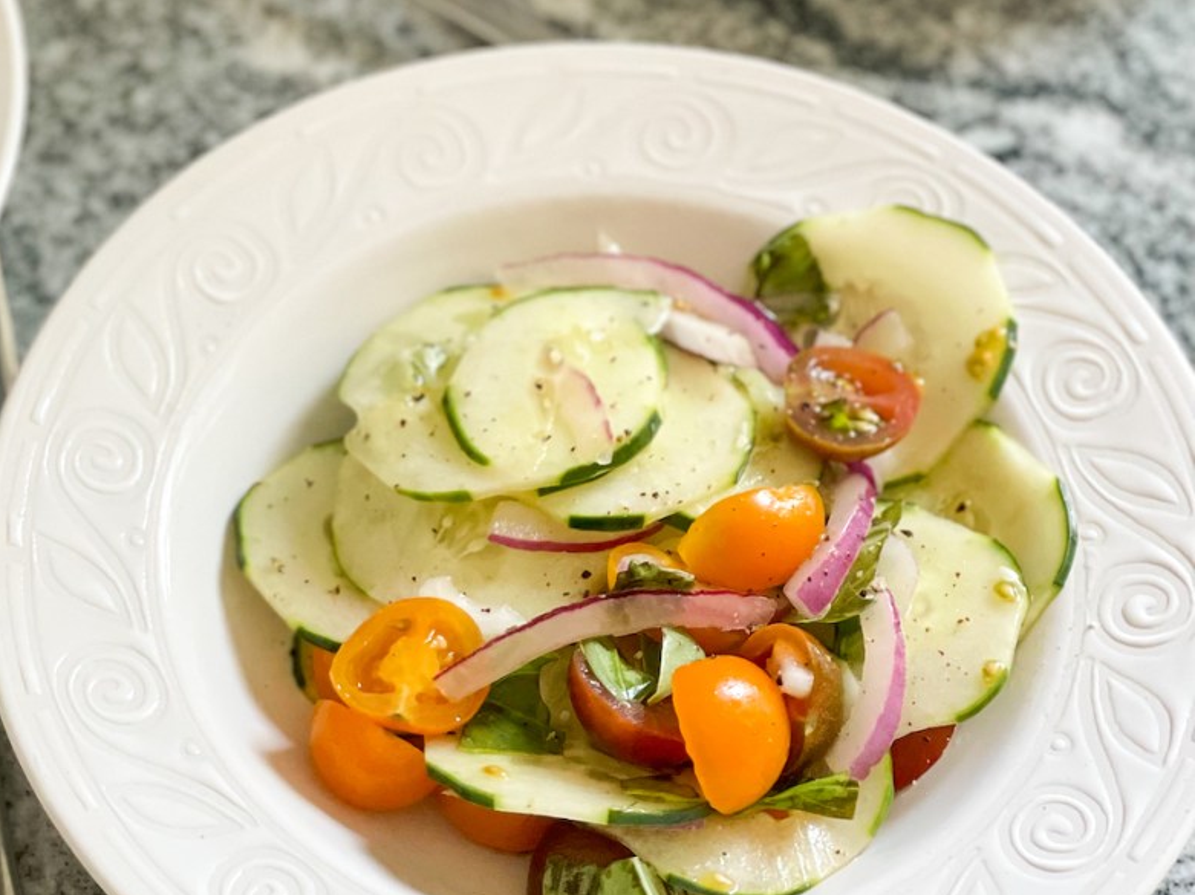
(1) Is the camera more than 100cm away from the orange cherry tomato @ (x=732, y=730)? Return a boolean.
Solution: False
(2) Based on this photo, what's the distance between the cucumber salad @ (x=669, y=557) and the orange cherry tomato @ (x=732, y=730) in centimetres?
Solution: 4.3cm
(3) For the log: distance between the halved cherry tomato @ (x=407, y=666) and the spot at (x=611, y=144) in centimetres?
Solution: 13.3cm
